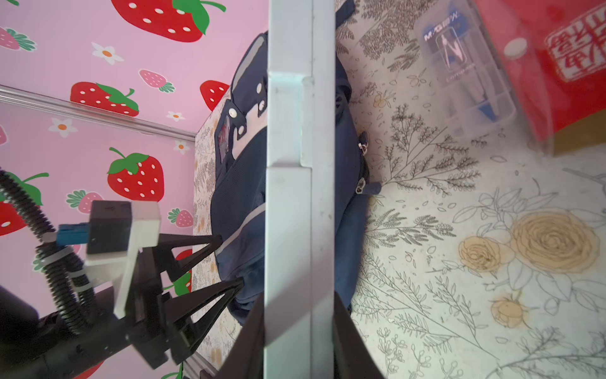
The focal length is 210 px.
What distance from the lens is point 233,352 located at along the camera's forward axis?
0.062 metres

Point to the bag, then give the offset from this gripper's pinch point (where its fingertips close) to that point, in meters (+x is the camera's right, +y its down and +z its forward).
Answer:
(243, 183), offset (-0.079, -0.052, 0.209)

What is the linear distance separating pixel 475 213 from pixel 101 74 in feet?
2.885

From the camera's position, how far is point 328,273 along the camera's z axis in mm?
77

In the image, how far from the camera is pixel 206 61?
0.591 metres

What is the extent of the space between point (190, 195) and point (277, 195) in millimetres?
913

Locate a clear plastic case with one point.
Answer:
(466, 72)

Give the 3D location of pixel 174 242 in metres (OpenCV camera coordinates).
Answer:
(-0.150, 0.064, 0.253)

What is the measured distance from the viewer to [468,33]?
189 millimetres

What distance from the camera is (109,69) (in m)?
0.590

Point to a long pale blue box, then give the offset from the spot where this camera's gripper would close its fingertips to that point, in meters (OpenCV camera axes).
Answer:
[298, 164], offset (0.001, -0.058, -0.016)

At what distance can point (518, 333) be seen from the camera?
152 millimetres

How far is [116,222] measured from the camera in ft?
0.540

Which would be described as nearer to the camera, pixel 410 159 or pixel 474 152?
pixel 474 152

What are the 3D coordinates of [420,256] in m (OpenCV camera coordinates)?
(0.116, 0.064, 0.204)

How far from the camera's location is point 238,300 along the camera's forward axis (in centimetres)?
30.4

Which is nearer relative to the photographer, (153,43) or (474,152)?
(474,152)

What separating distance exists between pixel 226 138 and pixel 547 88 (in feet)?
1.439

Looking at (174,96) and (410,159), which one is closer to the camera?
(410,159)

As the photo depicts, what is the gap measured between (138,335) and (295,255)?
19.7cm

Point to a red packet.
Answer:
(573, 65)
